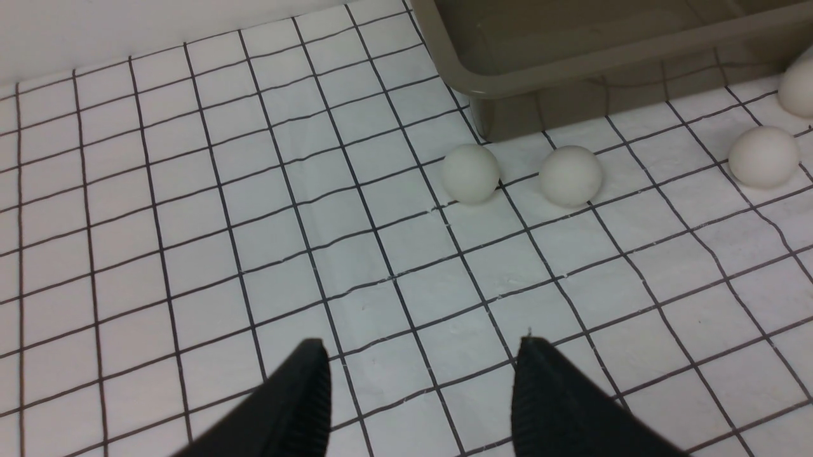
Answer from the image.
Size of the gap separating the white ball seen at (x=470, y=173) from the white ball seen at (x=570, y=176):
2.7 cm
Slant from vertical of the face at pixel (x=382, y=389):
90°
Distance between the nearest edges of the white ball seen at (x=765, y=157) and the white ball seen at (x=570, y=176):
9.4 cm
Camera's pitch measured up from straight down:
32°
